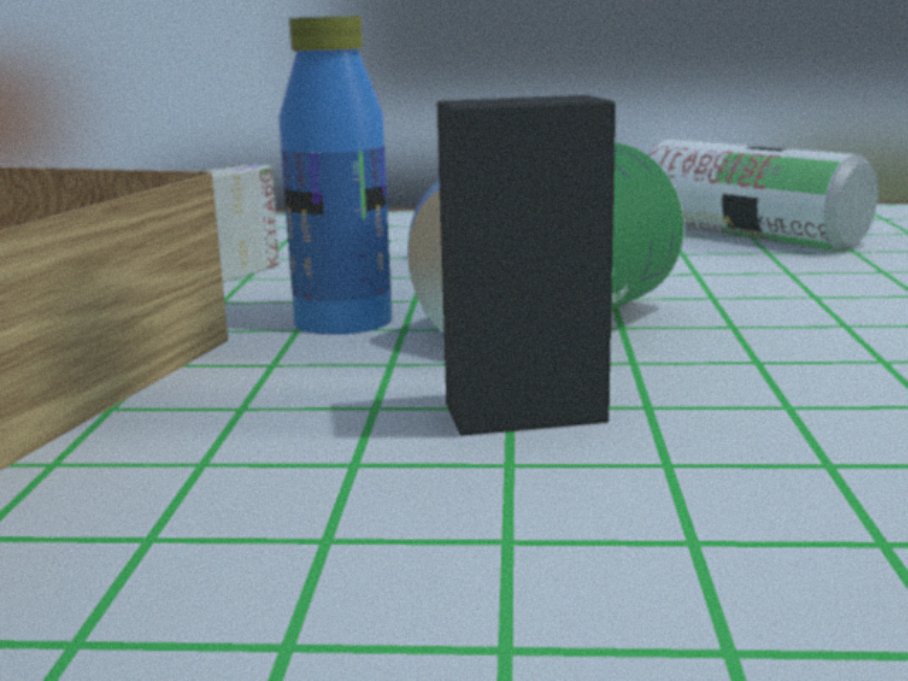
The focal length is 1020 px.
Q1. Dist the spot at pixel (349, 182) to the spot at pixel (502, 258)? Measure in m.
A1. 0.13 meters

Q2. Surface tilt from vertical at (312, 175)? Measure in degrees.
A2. 0 deg

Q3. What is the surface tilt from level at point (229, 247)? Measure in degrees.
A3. 90 deg

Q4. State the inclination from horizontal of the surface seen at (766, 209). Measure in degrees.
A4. 82 deg

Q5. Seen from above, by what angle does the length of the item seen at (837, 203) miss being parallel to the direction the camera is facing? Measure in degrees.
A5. 41 deg

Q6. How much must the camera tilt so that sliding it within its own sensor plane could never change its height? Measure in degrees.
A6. 73 deg

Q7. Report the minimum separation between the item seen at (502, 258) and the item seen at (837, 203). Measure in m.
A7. 0.25 meters

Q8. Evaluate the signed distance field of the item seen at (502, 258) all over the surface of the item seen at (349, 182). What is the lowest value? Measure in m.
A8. 0.10 meters

